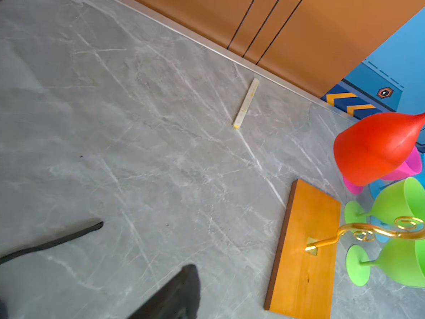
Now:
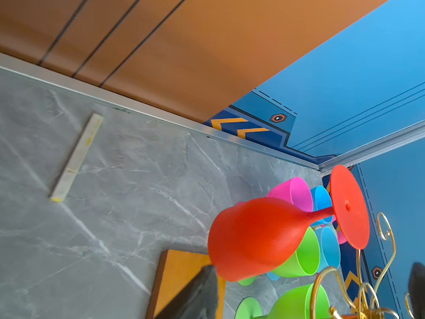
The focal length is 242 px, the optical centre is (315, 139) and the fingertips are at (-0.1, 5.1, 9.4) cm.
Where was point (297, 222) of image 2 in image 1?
[411, 122]
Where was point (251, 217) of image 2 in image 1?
[370, 123]
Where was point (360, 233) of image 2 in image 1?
out of view
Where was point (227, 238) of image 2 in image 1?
[350, 141]
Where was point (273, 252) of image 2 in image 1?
[390, 145]
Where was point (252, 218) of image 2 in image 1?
[372, 124]
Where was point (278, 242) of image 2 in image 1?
[394, 137]
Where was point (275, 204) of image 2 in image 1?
[391, 115]
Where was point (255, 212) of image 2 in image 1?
[374, 120]
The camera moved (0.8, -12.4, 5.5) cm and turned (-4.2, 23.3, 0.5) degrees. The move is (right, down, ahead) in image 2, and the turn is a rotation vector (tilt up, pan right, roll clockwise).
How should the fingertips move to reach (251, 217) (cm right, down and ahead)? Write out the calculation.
In image 1: (370, 123)
Lens distortion: small
Corrected for the turn = (370, 123) rotated by (4.2, -23.3, -0.5) degrees = (270, 105)
Disparity in y = 105 − 217 = -112 px
Pixels from centre = 105 − 139 = -34 px
Depth = (focal length × move down − pixels from centre × move ahead) / disparity = (242 × (-12.4) − (-34) × 5.5) / (-112) = (-3000.8 − (-187)) / (-112) = -2813.8 / (-112) = 25.1 cm
Right of the camera ≈ -6.6 cm
Down from the camera ≈ 7.5 cm
Offset = (right, down, depth) − fingertips = (-6.6, 7.5, 25.1) − (-0.1, 5.1, 9.4) = (-6.5, 2.4, 15.7) cm
Would the fingertips close on that exact spot? no
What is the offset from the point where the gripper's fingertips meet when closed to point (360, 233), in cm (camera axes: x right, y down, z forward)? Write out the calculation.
In image 1: out of view, so can't triangulate
Depth by eye ≈ 22.9 cm
Right of the camera ≈ 4.3 cm
Down from the camera ≈ 8.3 cm
Offset = (right, down, depth) − fingertips = (4.3, 8.3, 22.9) − (-0.1, 5.1, 9.4) = (4.4, 3.2, 13.5) cm
Would the fingertips close on that exact spot? no
